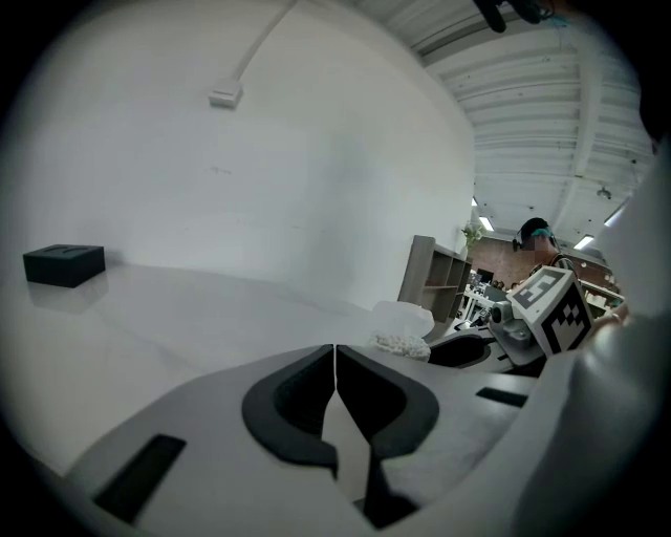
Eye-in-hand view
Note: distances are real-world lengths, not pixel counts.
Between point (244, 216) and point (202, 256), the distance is 181 mm.
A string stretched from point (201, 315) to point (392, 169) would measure 871 mm.
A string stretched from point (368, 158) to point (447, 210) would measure 789 mm.
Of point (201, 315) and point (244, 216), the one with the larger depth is point (244, 216).
